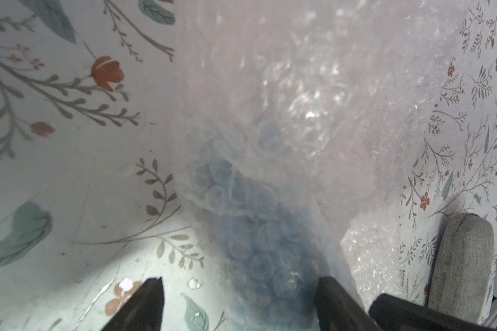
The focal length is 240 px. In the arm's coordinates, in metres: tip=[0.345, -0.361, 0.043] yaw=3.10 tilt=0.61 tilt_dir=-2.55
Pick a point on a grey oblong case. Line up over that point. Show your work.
Grey oblong case: at (458, 265)
Where the gripper would land: (212, 249)
Offset right in the picture ≈ 0.274 m
Offset up in the picture ≈ -0.082 m
Picture right, in the arm's axes = (cos(yaw), sin(yaw)) = (cos(3.10), sin(3.10)) = (-0.999, 0.042)
Picture up, in the arm's axes = (-sin(yaw), cos(yaw)) = (-0.042, -0.999)
Move = offset right × picture right + offset up × picture up = 0.274 × (-0.999, 0.042) + (-0.082) × (-0.042, -0.999) = (-0.270, 0.093) m
New position = tip + move = (0.345, -0.361) + (-0.270, 0.093) = (0.075, -0.268) m
Distance to move = √((-0.270)² + 0.093²) = 0.286 m
Already lined up (within 0.02 m)? 0.286 ≥ 0.02, so no
